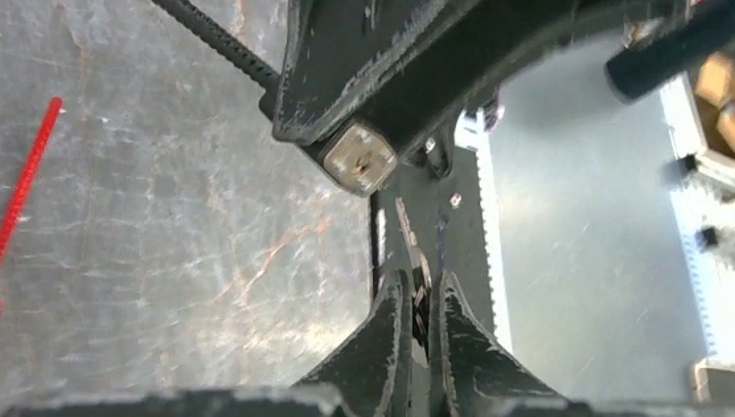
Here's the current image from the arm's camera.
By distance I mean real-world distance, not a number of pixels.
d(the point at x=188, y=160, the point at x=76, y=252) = 3.6 inches
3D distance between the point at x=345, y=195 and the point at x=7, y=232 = 8.6 inches
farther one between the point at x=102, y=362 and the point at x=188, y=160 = the point at x=188, y=160
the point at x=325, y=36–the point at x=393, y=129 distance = 1.6 inches
